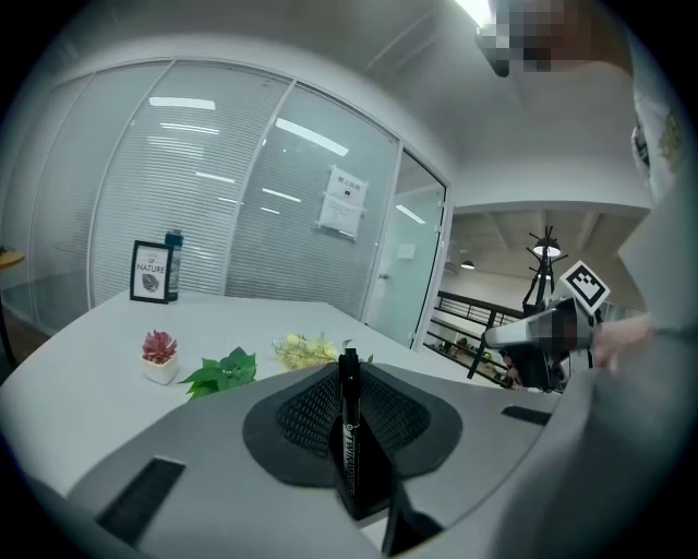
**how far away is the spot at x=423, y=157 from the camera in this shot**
149.1 cm.

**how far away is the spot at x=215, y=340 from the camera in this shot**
33.5 cm.

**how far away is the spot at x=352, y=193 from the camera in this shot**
119.9 cm.

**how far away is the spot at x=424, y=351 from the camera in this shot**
207.4 cm.

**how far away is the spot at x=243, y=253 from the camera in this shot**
91.8 cm.

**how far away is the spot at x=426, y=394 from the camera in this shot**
5.9 cm.

